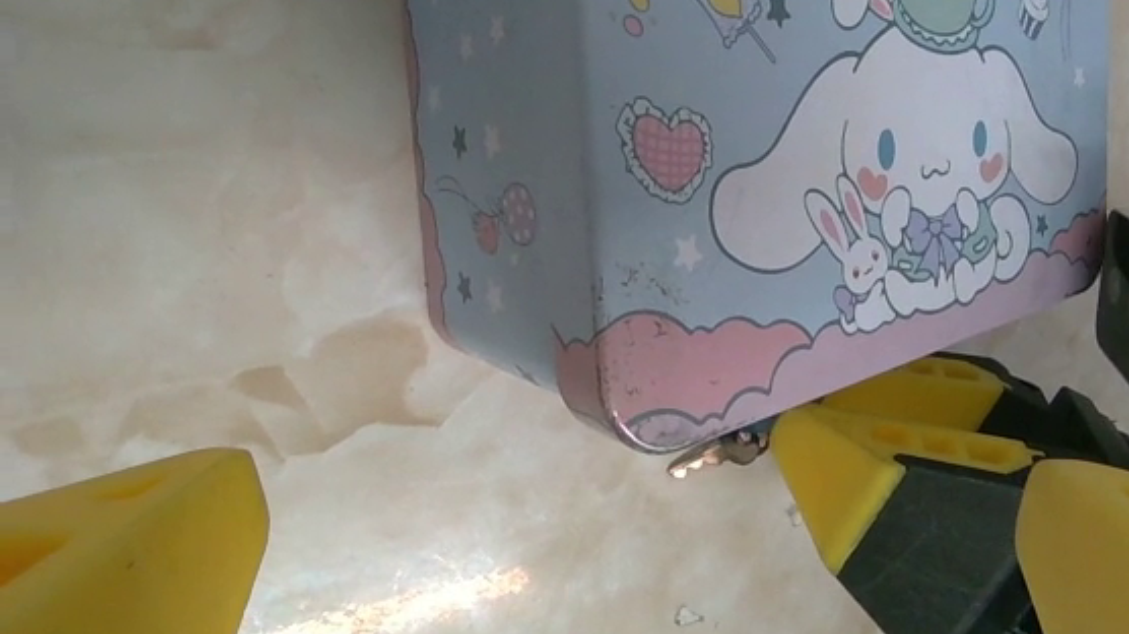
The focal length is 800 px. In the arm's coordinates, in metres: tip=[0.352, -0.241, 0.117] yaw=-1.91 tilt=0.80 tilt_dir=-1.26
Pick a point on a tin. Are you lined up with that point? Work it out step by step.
Tin: pixel (610, 15)
Where the gripper would land, going straight down: (347, 357)
Error right in the image ≈ 0.012 m
Error up in the image ≈ 0.063 m
Image right, in the arm's axes = (cos(yaw), sin(yaw)) = (cos(-1.91), sin(-1.91)) = (-0.333, -0.943)
Image up, in the arm's axes = (-sin(yaw), cos(yaw)) = (0.943, -0.333)
Move = error right × image right + error up × image up = 0.012 × (-0.333, -0.943) + 0.063 × (0.943, -0.333) = (0.055, -0.032) m
New position = tip + move = (0.352, -0.241) + (0.055, -0.032) = (0.407, -0.273) m
Distance to move = √(0.055² + (-0.032)²) = 0.064 m
Lined up (within 0.02 m)? 0.064 ≥ 0.02, so no
